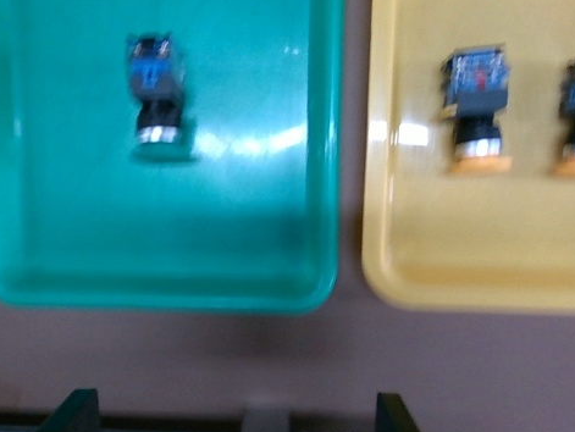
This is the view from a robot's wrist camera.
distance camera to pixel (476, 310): 348mm
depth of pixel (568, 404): 353mm
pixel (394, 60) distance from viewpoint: 333mm
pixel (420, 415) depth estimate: 354mm
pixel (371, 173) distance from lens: 325mm
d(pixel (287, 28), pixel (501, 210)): 199mm
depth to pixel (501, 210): 343mm
